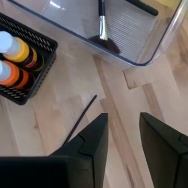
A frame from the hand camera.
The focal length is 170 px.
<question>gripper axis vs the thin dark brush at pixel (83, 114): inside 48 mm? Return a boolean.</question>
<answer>False</answer>
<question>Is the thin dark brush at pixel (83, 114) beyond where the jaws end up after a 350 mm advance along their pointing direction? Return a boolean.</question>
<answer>False</answer>
